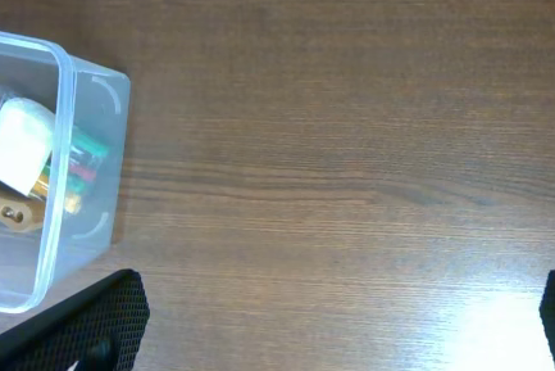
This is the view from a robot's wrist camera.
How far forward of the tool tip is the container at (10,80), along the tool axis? Looks like 28.8 centimetres.
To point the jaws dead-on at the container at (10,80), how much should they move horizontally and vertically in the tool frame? Shift 29.9 centimetres left and 3.6 centimetres down.
